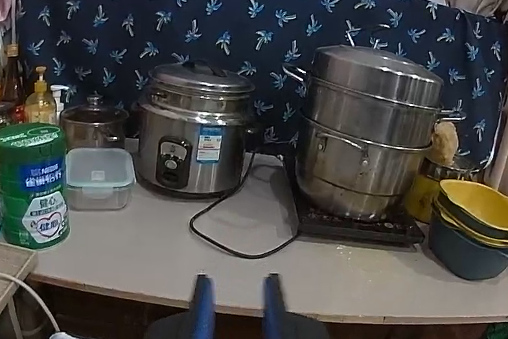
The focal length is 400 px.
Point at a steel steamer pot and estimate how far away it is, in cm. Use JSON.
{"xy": [195, 106], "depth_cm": 78.2}
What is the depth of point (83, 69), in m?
1.050
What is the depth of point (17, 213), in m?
0.569
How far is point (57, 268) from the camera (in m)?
0.576
